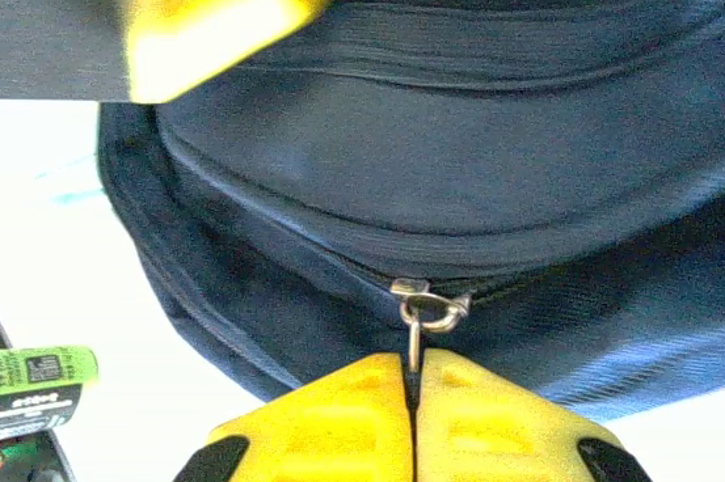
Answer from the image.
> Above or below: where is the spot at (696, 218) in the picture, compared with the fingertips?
above
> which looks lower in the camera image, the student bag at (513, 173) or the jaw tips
the jaw tips
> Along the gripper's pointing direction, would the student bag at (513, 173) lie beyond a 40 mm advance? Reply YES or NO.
NO
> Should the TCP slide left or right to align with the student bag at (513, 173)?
right
